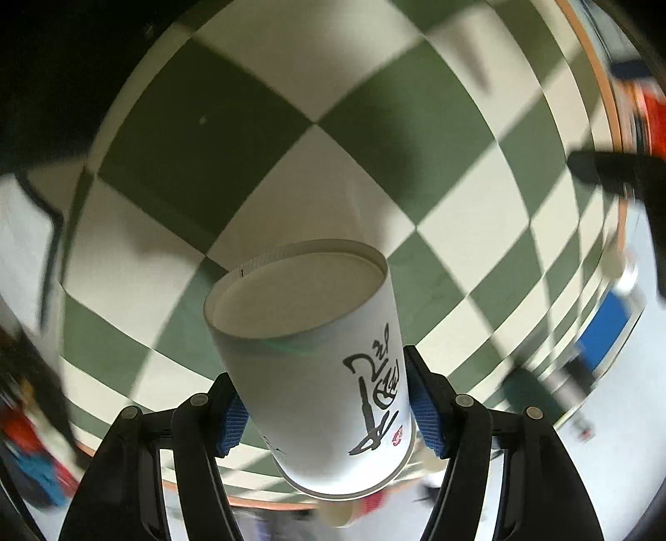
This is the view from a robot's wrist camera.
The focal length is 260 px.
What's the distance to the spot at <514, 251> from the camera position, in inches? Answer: 6.4 in.
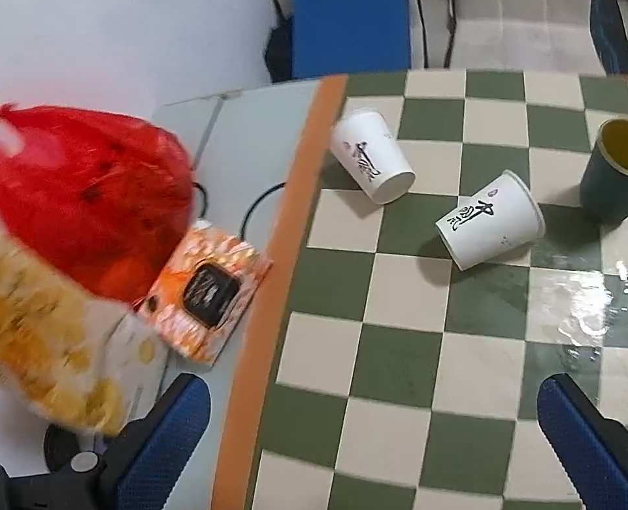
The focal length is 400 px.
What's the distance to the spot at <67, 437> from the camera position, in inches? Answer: 17.8 in.
